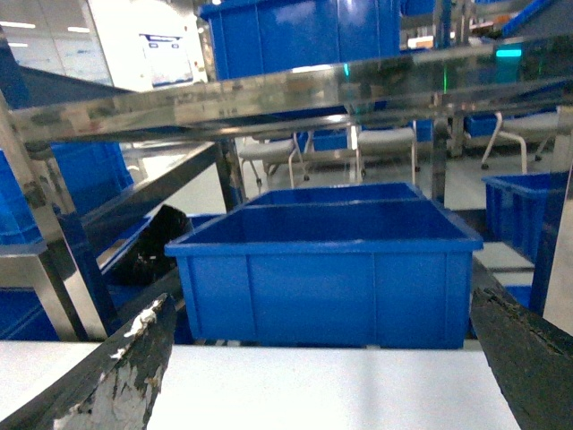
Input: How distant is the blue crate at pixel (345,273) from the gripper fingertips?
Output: I'd put it at 0.434 m.
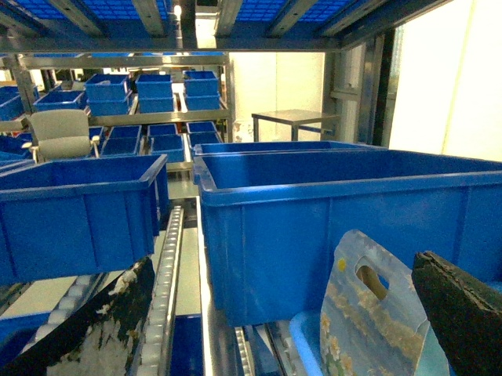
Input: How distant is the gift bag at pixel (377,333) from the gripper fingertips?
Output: I'd put it at 0.188 m.
